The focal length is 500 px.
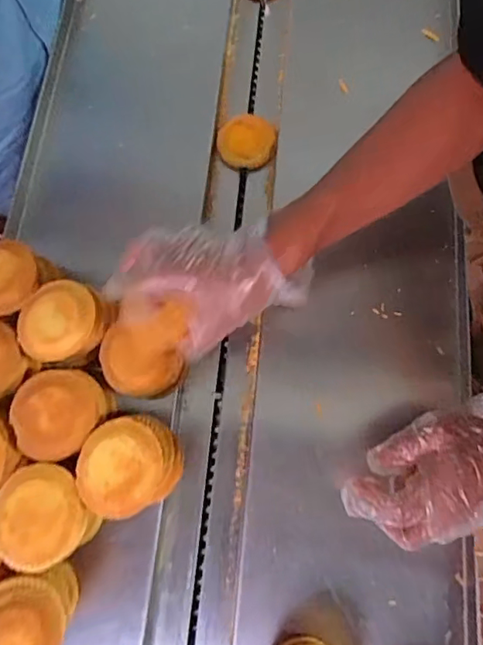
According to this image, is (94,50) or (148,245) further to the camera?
(94,50)

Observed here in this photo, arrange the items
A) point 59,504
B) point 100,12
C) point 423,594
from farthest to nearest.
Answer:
point 100,12 → point 423,594 → point 59,504

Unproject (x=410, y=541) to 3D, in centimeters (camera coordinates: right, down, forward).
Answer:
(13.9, 16.2, 45.3)

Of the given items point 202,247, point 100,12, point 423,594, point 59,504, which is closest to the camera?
point 202,247

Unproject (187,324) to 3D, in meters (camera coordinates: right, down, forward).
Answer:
(-0.045, -0.010, 0.448)

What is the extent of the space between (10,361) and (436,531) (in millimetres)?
388

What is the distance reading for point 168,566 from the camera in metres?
0.576

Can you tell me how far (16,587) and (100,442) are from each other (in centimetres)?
12.1

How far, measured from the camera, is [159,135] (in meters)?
0.949

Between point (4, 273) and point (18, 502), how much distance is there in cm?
19.1

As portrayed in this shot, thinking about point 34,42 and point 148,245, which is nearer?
point 148,245

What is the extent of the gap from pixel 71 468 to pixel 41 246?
0.487m

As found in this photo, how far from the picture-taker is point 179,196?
98.3cm

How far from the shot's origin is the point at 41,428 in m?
0.467

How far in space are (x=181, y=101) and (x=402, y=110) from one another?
67.4 cm

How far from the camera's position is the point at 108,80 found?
0.854 m

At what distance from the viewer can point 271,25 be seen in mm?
603

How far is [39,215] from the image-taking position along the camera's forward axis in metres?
0.839

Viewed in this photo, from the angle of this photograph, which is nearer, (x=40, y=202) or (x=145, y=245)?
(x=145, y=245)

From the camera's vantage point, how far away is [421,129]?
36.8 centimetres

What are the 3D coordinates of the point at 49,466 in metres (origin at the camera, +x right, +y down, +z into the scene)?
(-0.159, 0.107, 0.473)

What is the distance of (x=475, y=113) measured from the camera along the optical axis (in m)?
0.357

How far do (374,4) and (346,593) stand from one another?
0.669 m
